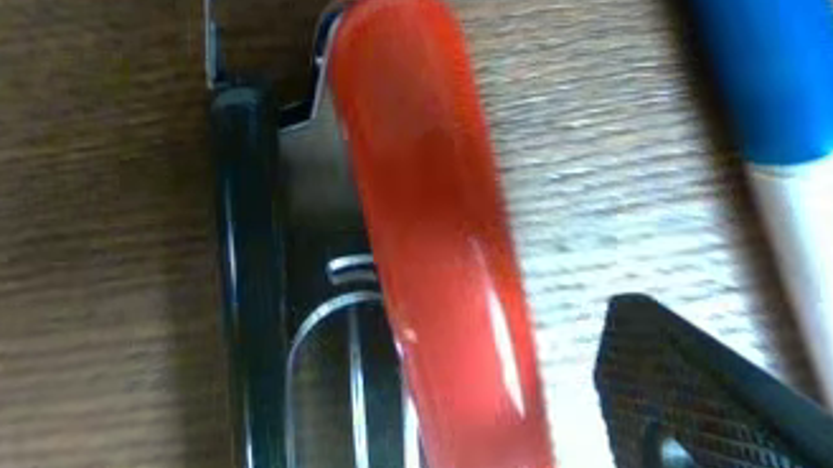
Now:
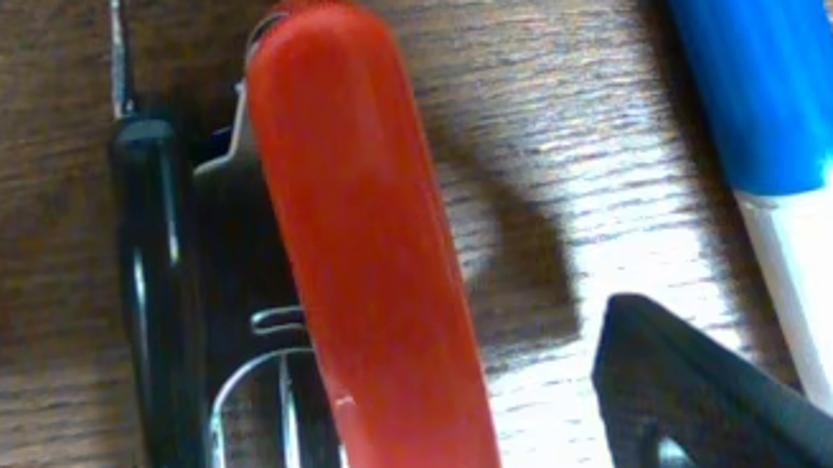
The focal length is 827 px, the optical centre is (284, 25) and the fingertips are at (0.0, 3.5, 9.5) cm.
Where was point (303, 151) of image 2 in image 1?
[378, 118]
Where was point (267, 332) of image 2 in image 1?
[341, 280]
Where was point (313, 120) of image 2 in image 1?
[387, 91]
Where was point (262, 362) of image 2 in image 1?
[335, 308]
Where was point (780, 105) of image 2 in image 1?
[788, 86]
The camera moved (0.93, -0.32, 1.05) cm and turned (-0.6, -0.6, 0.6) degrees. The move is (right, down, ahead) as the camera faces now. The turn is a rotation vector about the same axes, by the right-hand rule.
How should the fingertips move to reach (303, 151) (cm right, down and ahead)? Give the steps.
In image 1: (378, 118)
Lens distortion: small
Corrected for the turn = (378, 118) rotated by (0.6, 0.6, -0.6) degrees = (388, 108)
Parallax in x = 388 − 303 = 85 px
Pixels from centre = 388 − 284 = 104 px
Depth = (focal length × move right − pixels from centre × move ahead) / parallax = (827 × 0.93 − 104 × 1.05) / 85 = (769.11 − 109.2) / 85 = 659.91 / 85 = 7.8 cm
Right of the camera = (x − centre x) × depth / focal length = (303 − 284) × 7.8 / 827 = 0.2 cm
Down from the camera = (y − centre y) × depth / focal length = (151 − 25) × 7.8 / 827 = 1.2 cm
Offset = (right, down, depth) − fingertips = (0.2, 1.2, 7.8) − (0.0, 3.5, 9.5) = (0.2, -2.3, -1.7) cm
If I closed now, would that point be between the fingertips? no
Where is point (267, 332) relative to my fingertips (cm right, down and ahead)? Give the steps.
In image 1: (341, 280)
Lens distortion: small
Corrected for the turn = (341, 280) rotated by (0.6, 0.6, -0.6) degrees = (352, 270)
Parallax in x = 352 − 267 = 85 px
Pixels from centre = 352 − 284 = 68 px
Depth = (focal length × move right − pixels from centre × move ahead) / parallax = (827 × 0.93 − 68 × 1.05) / 85 = (769.11 − 71.4) / 85 = 697.71 / 85 = 8.2 cm
Right of the camera = (x − centre x) × depth / focal length = (267 − 284) × 8.2 / 827 = -0.2 cm
Down from the camera = (y − centre y) × depth / focal length = (332 − 25) × 8.2 / 827 = 3.0 cm
Offset = (right, down, depth) − fingertips = (-0.2, 3.0, 8.2) − (0.0, 3.5, 9.5) = (-0.2, -0.5, -1.3) cm
If I closed now, would that point be between the fingertips? yes
